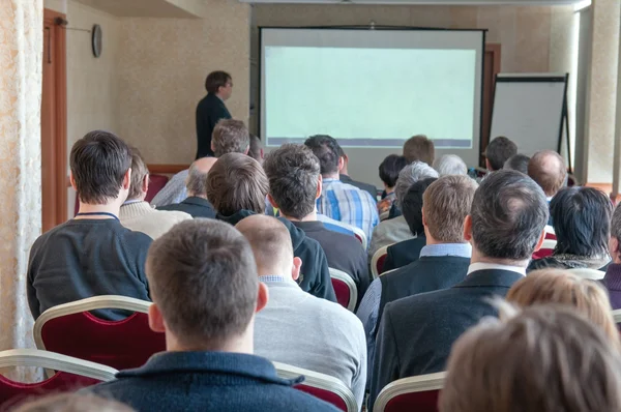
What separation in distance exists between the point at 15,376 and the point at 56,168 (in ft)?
17.0

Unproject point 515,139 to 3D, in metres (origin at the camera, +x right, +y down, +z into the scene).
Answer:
(2.59, -0.84, 10.52)

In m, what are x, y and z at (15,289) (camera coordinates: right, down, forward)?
(-1.12, 0.32, 3.16)

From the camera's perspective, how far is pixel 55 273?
2584 mm

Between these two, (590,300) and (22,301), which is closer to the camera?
(590,300)

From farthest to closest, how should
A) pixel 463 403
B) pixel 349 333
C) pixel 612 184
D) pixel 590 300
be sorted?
pixel 612 184
pixel 349 333
pixel 590 300
pixel 463 403

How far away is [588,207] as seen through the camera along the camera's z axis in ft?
9.45

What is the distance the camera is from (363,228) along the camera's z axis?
4.54m

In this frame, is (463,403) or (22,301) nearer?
(463,403)

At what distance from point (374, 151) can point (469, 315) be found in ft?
28.4

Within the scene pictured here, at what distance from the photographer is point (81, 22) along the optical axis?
8430 mm

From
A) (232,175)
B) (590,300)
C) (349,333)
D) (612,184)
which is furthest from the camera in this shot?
(612,184)

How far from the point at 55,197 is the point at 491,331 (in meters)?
7.63

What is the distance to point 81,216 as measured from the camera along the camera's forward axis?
269cm

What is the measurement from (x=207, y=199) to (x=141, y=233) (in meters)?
1.04

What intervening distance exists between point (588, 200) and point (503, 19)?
27.5 feet

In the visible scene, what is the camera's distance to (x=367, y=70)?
1045cm

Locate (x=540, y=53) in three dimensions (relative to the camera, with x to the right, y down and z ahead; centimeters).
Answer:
(298, -198, 1081)

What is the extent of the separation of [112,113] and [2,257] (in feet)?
23.1

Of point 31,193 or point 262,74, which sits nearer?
point 31,193

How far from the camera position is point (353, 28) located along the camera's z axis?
10.3 meters

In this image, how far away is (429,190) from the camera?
2.76 meters

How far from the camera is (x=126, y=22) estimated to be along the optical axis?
10.0m
